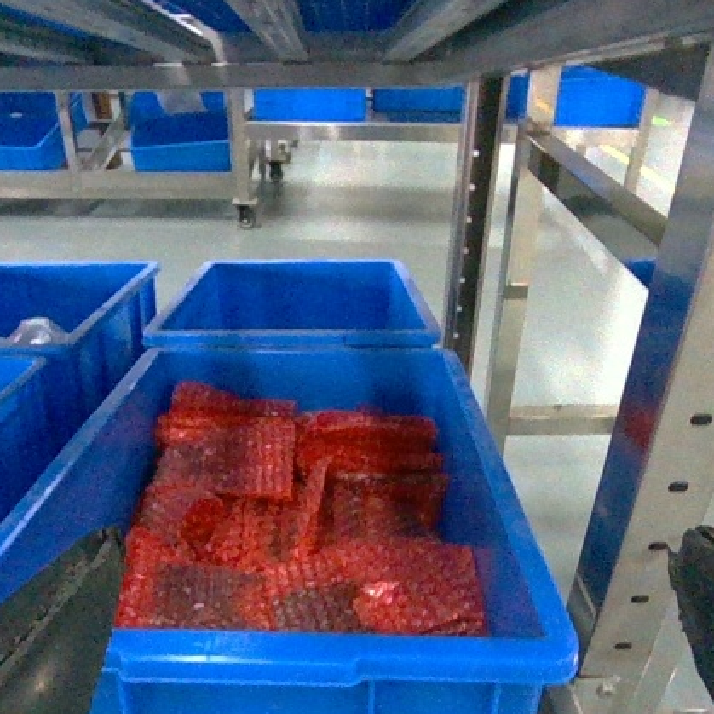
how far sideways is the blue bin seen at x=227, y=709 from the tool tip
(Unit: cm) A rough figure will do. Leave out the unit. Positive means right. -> -7
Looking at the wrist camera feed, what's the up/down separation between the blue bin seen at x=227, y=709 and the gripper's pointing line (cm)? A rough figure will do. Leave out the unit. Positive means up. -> -26
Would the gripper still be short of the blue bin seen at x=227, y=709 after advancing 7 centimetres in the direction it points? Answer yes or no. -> yes
